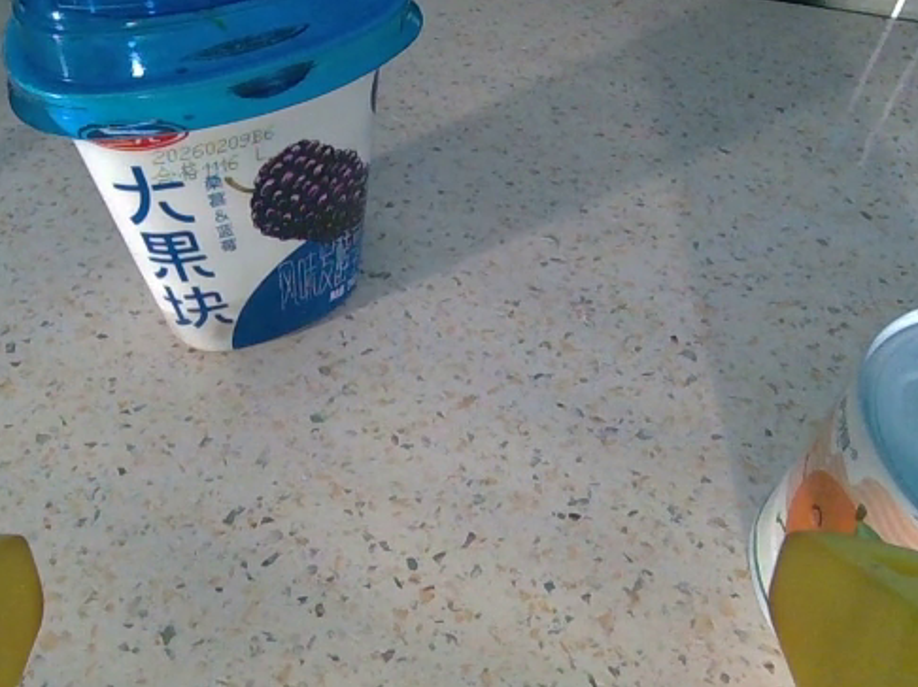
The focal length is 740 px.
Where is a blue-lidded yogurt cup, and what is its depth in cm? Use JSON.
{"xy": [206, 27], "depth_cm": 15.3}
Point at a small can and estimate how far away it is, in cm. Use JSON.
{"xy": [894, 470], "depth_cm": 12.8}
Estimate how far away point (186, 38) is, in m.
0.152
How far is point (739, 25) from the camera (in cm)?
38.0
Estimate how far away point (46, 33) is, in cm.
15.1
